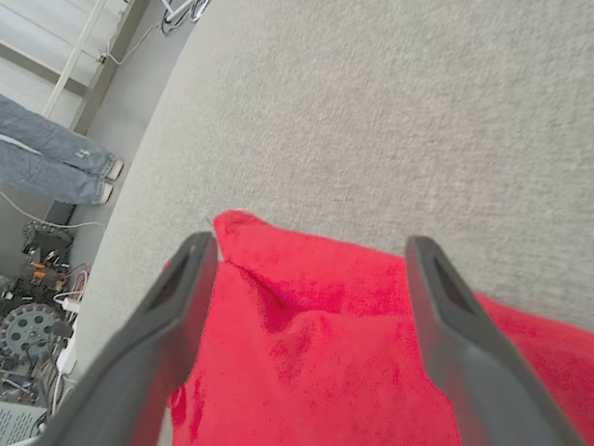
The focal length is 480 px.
lens-to-spot at pixel (430, 299) distance (centimetres)	9
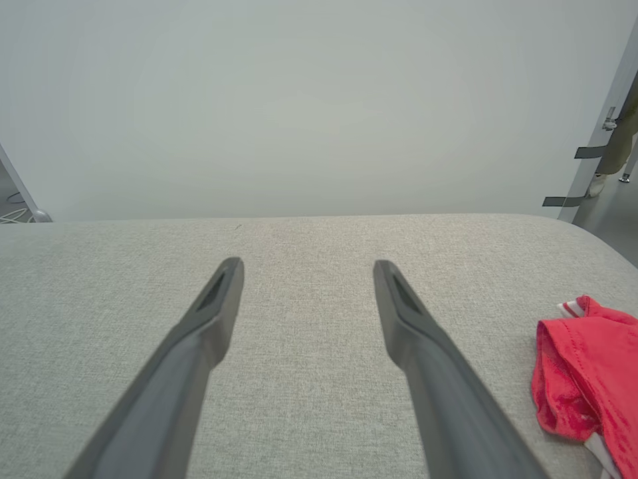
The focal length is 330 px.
lens-to-garment at pixel (630, 380) distance (centimetres)	21
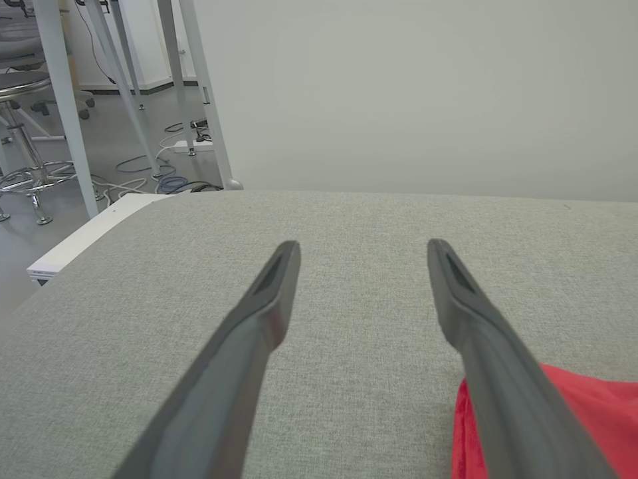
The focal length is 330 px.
lens-to-spot at pixel (282, 430) distance (centimetres)	22
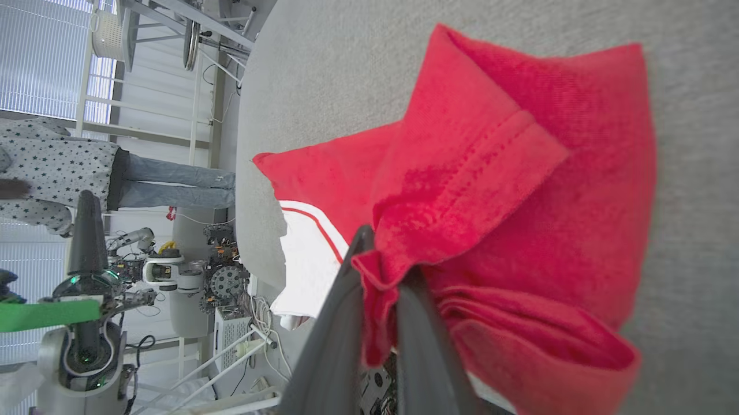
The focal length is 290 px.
lens-to-spot at pixel (169, 115) distance (centimetres)	287
